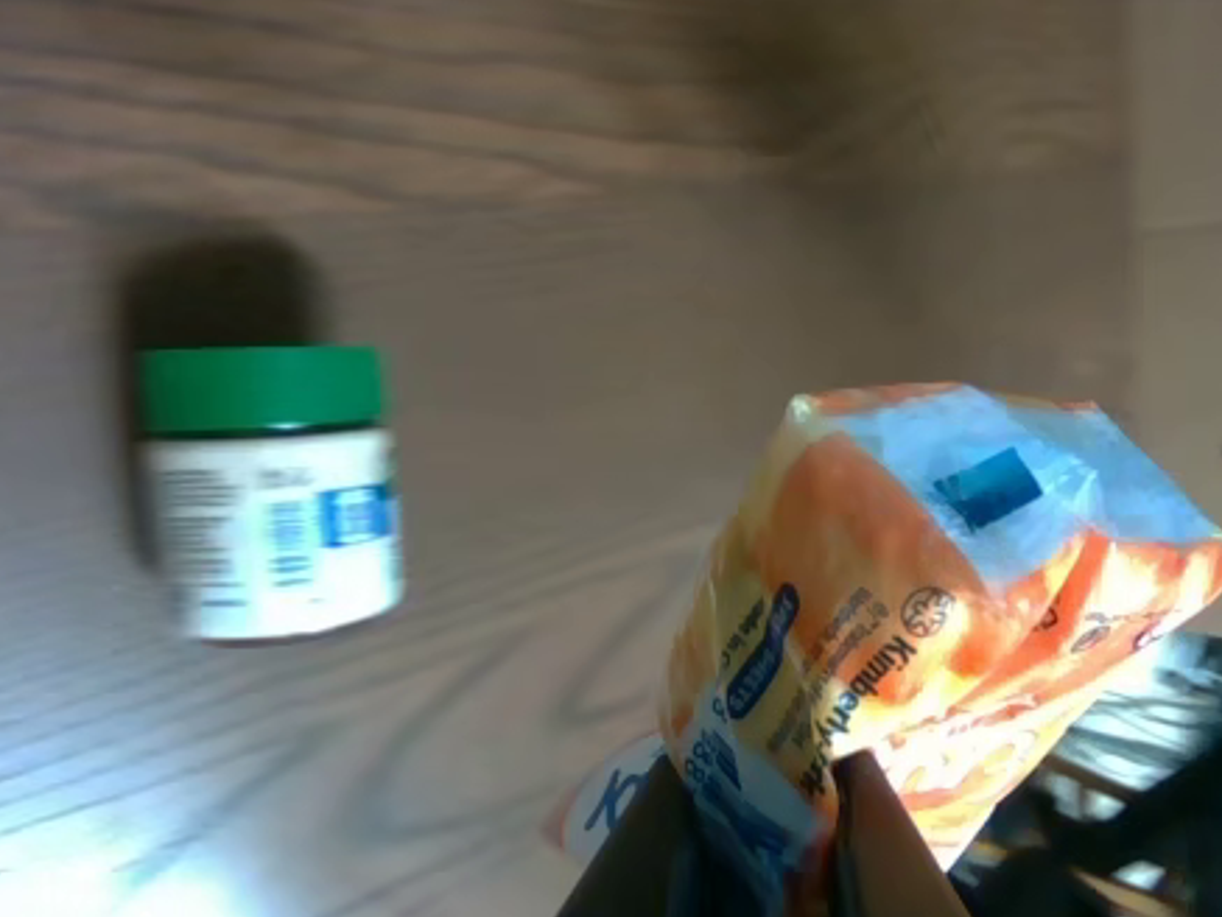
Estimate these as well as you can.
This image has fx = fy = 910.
**Question:** In the real world, how wide is the round green lid? No need to be exact.
**Answer:** 0.02 metres

